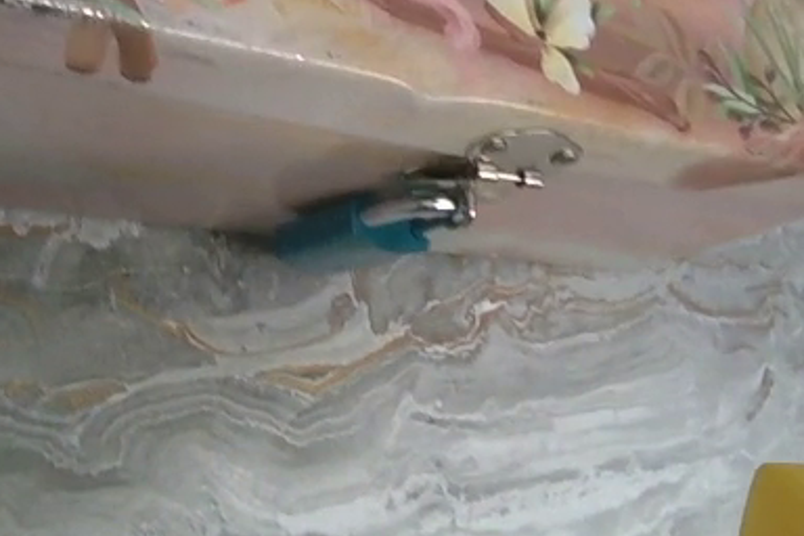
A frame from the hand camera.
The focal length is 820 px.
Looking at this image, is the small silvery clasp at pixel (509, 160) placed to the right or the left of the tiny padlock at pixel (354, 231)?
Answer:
right
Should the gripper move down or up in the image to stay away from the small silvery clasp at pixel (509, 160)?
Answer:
down
